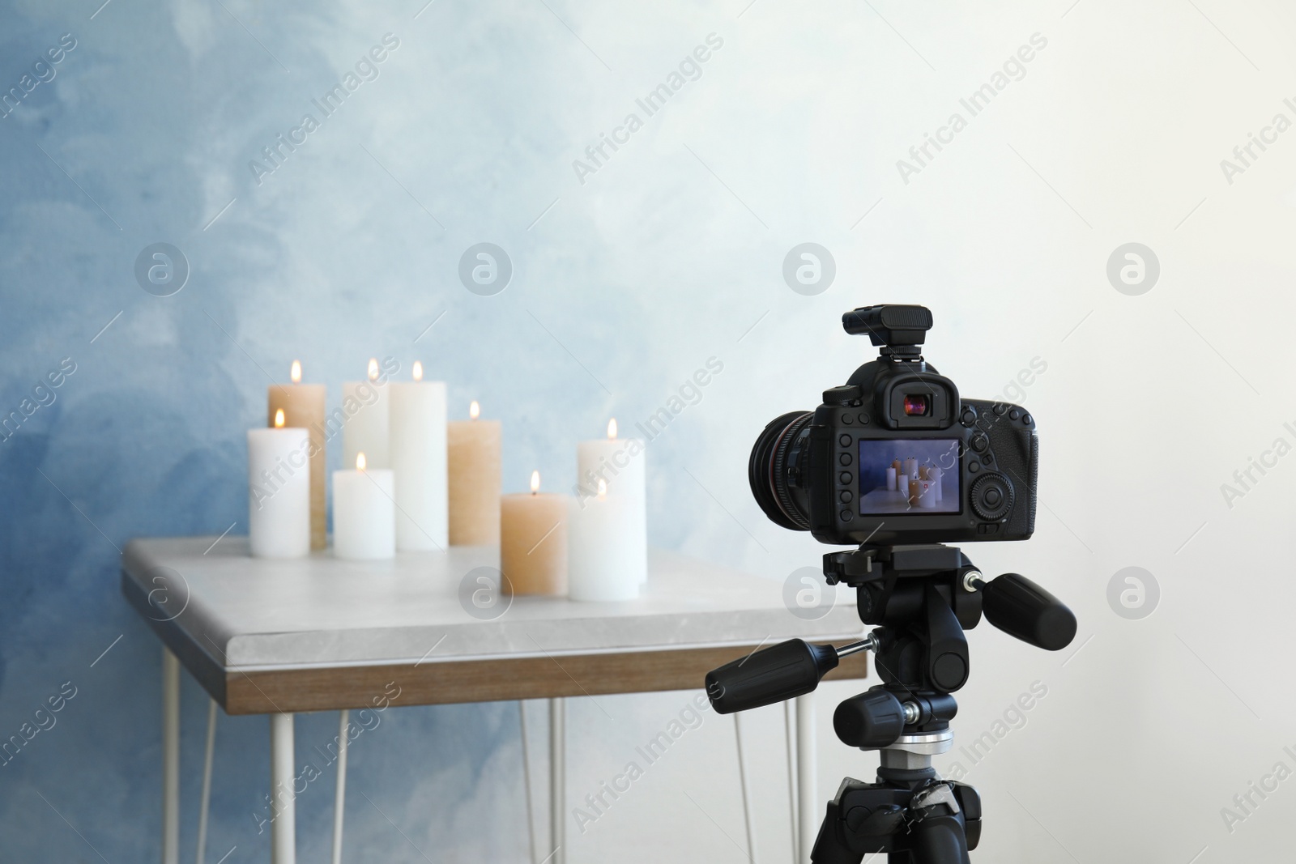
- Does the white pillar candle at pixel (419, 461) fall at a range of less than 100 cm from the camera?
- no
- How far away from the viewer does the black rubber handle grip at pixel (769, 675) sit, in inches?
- I'd say 46.2 in.
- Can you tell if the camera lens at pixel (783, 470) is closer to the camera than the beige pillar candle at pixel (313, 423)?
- yes
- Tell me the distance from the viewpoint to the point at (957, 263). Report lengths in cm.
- Looks like 255.1 cm.
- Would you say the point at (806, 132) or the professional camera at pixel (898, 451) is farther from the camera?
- The point at (806, 132) sits farther back.
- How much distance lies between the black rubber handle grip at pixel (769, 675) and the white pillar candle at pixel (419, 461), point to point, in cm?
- Roughly 83.4 cm.
